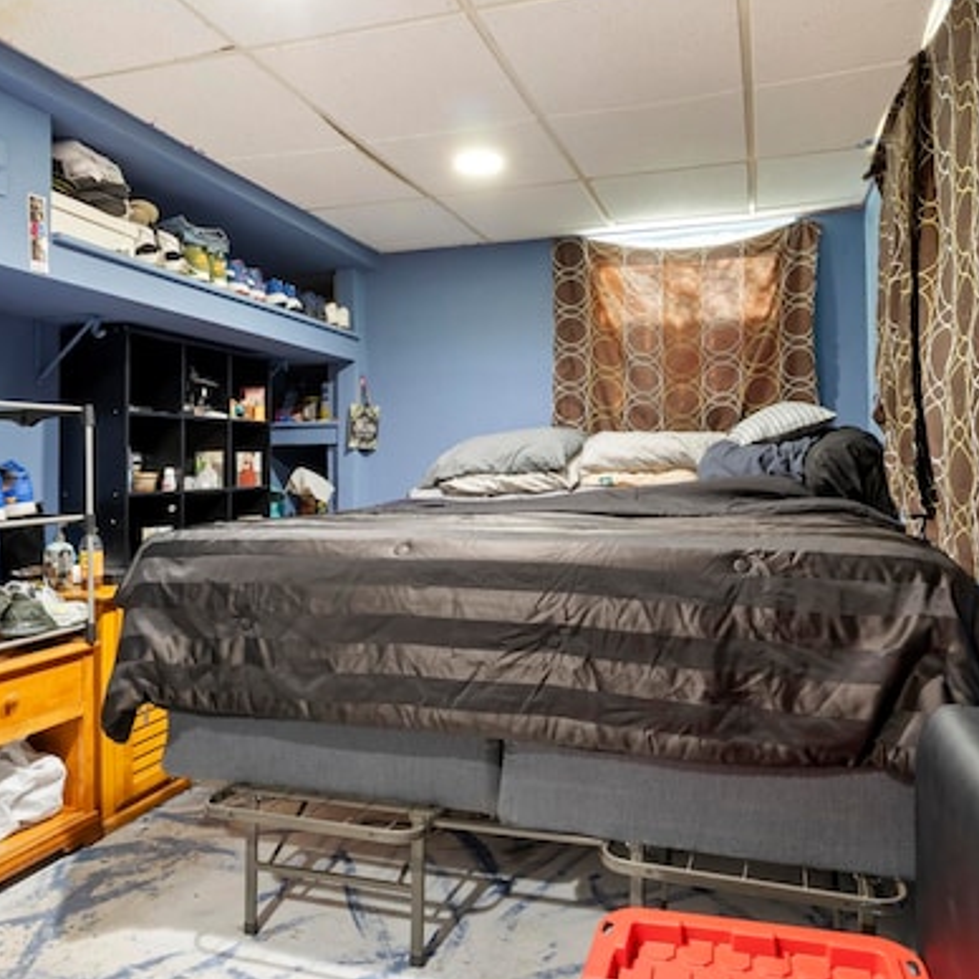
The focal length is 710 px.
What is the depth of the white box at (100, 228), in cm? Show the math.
Endpoints: (49, 200), (150, 239)
Actual size ≈ 34.4 cm
Size in the image = √((150 - 49)² + (239 - 200)²) = 108 px
Depth = focal length · actual size / size in the image = 710 · 34.4 / 108 = 226.1 cm
